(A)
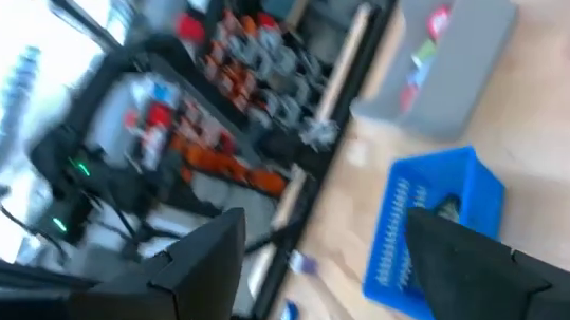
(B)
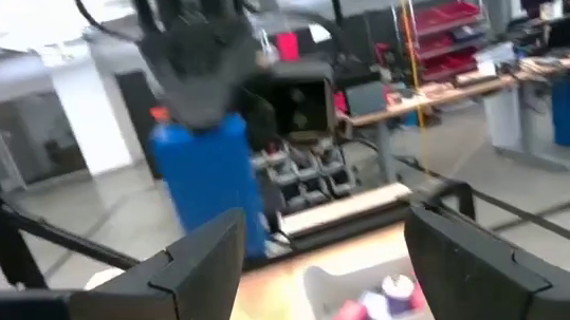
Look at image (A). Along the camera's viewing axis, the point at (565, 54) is twelve inches out.
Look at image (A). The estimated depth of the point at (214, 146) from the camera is ninety-six inches.
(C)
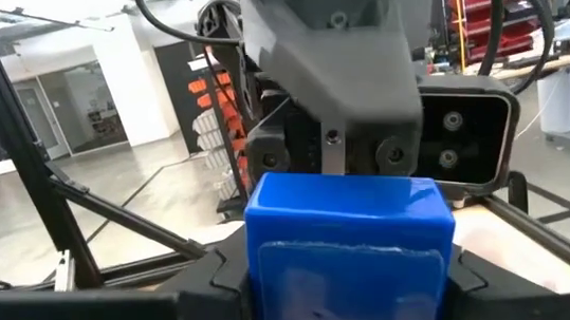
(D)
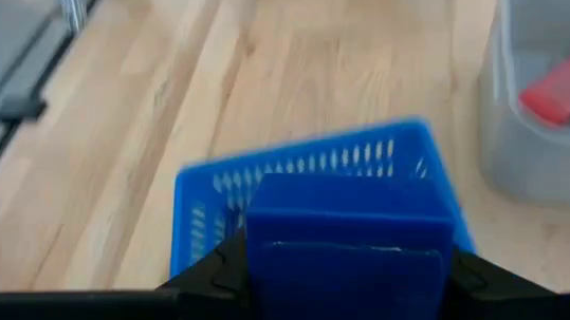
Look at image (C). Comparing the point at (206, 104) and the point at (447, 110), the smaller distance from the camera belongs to the point at (447, 110).
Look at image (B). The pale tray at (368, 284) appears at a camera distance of eighteen inches.
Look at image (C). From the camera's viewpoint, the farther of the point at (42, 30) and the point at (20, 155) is the point at (42, 30).
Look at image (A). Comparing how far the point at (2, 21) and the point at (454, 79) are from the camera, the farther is the point at (2, 21).
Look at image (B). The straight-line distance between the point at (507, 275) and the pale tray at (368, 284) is seventeen inches.
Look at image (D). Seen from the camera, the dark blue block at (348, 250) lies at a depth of two inches.
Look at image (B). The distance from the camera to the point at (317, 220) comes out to twenty-nine inches.
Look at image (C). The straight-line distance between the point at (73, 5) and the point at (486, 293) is two hundred twenty-five inches.
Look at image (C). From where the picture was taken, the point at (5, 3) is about one hundred fifty-three inches away.
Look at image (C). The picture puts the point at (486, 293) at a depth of two inches.
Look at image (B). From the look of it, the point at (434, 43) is one hundred ninety inches from the camera.
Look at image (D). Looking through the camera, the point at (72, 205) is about twelve inches away.
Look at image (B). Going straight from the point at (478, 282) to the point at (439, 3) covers two hundred twenty-nine inches.
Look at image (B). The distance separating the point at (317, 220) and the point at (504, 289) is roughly twenty-seven inches.
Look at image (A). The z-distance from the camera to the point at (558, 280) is two inches.
